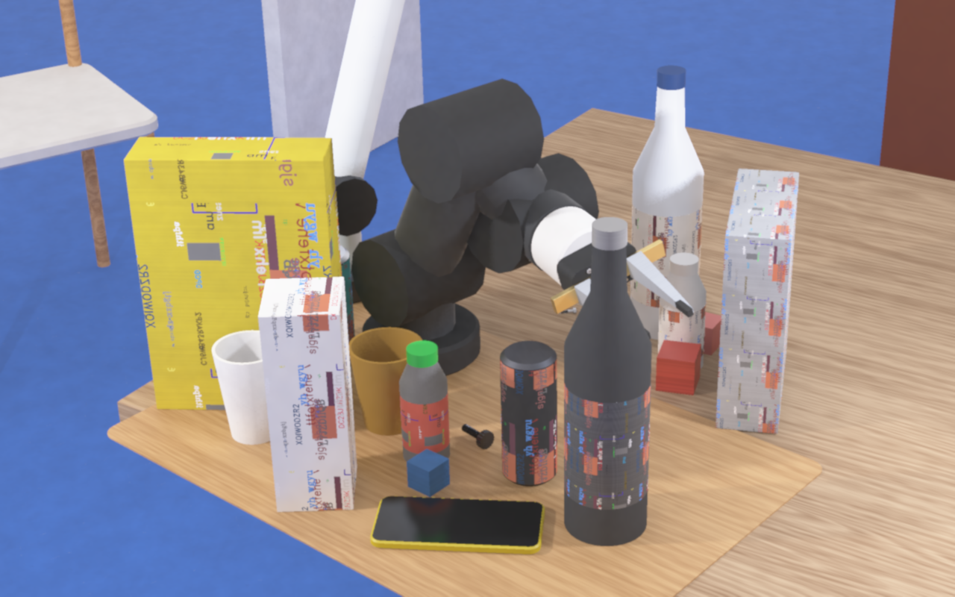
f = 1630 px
The camera sees the bottle at 424,402 at a depth of 5.1 feet.
The distance between the lens and the box at 756,300 is 5.1 feet.
The camera's distance to the cup at 380,375 comes out to 5.2 feet.
The camera sees the spot at 448,545 at a depth of 4.8 feet.
